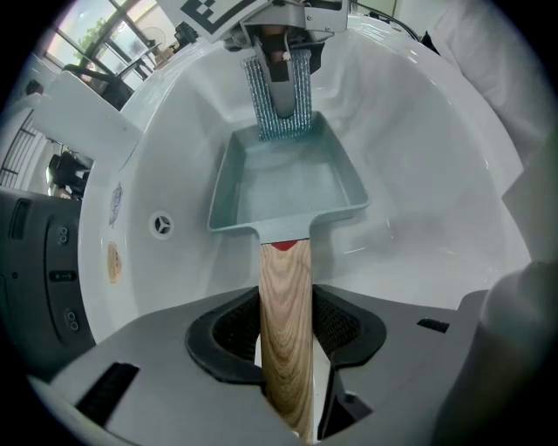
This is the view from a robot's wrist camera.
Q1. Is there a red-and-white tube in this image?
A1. No

Q2. From where this photo was taken, how far away is the pan (cm)?
A2. 16.5

Q3. Find the distance between the spot at (230, 143) and the camera. [cm]
A3. 19.0

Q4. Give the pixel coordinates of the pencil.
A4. Pencil not visible

Q5. Report the depth value at the spot at (341, 226). [cm]
A5. 14.8

